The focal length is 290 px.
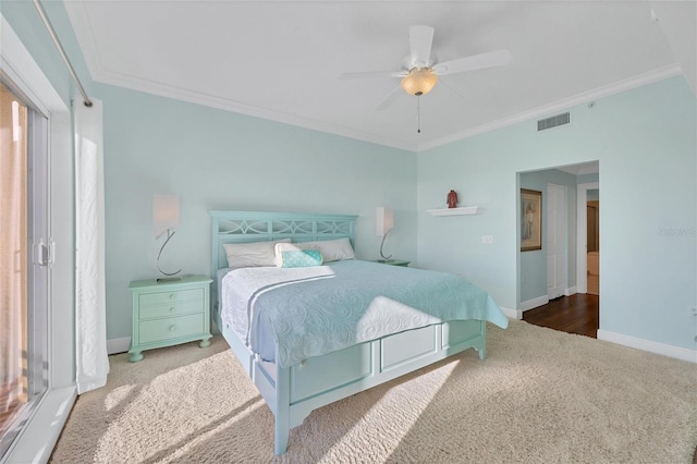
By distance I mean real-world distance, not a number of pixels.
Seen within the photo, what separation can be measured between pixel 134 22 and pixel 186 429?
295 centimetres

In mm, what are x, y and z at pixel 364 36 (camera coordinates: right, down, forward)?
(127, -1575, 2326)

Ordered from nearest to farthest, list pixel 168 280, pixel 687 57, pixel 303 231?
pixel 687 57, pixel 168 280, pixel 303 231

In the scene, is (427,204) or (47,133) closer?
(47,133)

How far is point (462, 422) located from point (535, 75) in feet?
10.6

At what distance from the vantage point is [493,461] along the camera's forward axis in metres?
1.56

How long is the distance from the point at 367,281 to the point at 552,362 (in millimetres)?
1930

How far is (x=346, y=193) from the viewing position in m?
4.62

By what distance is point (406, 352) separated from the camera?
224cm

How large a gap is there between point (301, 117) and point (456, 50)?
2.21m

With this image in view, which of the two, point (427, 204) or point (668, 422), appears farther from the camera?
point (427, 204)

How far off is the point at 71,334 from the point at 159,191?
5.20ft

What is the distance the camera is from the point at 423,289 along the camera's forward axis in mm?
2359

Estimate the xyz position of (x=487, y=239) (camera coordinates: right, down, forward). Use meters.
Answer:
(2.10, 0.11, 4.37)

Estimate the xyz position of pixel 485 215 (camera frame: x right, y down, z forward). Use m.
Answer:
(2.08, -0.26, 4.40)

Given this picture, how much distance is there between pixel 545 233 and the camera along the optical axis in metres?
5.07

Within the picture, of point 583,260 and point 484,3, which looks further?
point 583,260

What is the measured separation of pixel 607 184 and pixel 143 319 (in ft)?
16.5

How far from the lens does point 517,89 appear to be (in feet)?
10.7

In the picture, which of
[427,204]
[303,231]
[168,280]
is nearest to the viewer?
[168,280]

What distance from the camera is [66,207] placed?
84.4 inches

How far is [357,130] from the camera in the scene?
456 cm

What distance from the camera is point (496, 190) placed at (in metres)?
4.26
